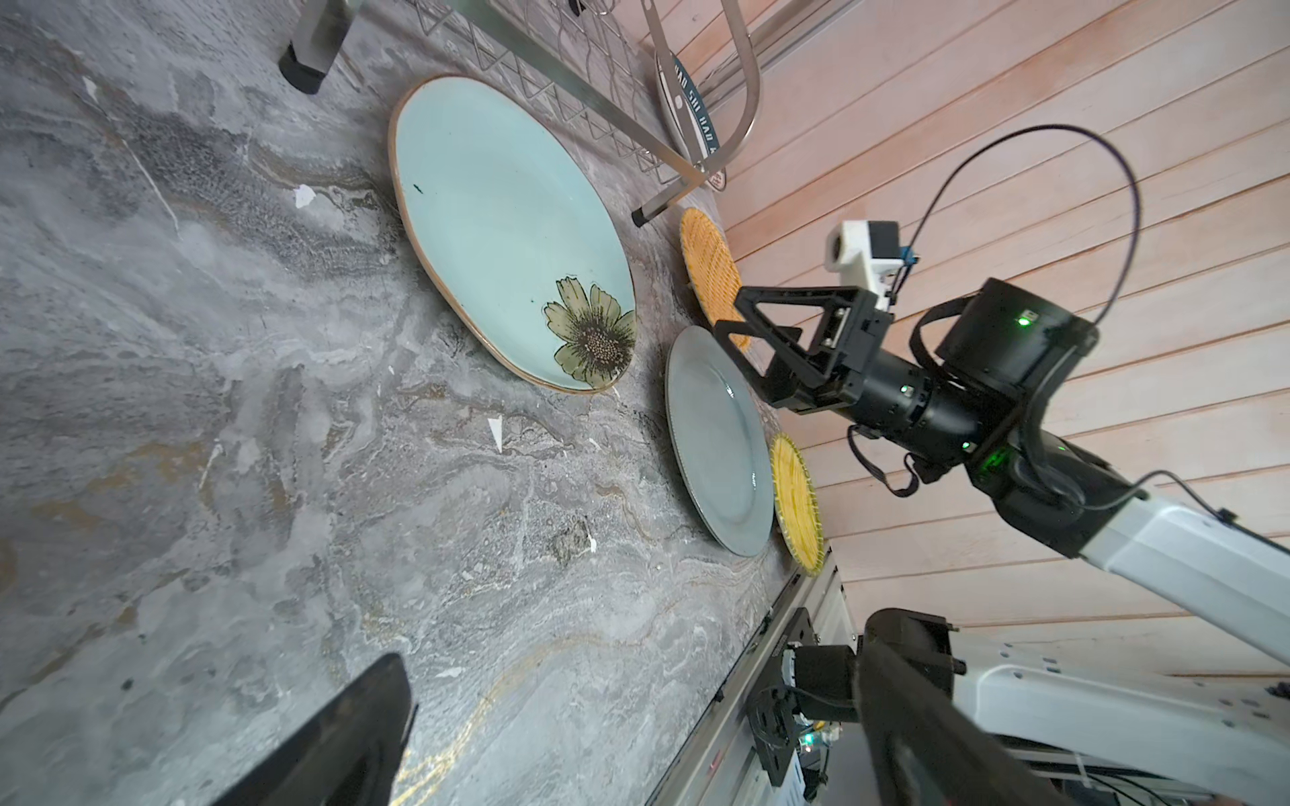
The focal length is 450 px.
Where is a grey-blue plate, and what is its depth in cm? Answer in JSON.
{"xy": [719, 438], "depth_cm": 47.8}
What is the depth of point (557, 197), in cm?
33.9
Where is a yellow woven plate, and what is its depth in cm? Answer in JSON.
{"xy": [795, 491], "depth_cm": 62.5}
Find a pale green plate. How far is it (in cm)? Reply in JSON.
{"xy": [508, 225], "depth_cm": 29.2}
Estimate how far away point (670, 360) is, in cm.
39.8
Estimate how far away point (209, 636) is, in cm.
14.0
